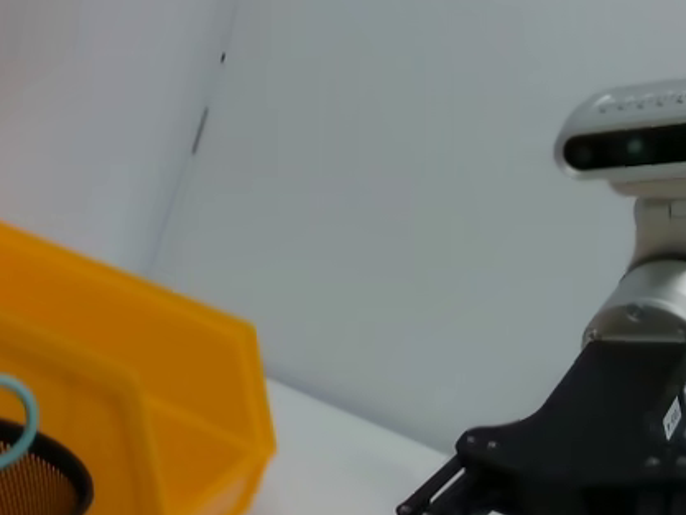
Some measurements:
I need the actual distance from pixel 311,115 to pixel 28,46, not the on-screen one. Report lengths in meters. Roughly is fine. 0.30 meters
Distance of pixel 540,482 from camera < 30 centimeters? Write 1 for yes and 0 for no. 0
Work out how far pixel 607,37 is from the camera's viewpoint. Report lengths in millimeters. 775 millimeters
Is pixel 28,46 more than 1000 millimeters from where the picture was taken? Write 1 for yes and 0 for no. 0
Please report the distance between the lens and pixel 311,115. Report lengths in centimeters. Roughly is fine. 84 centimeters
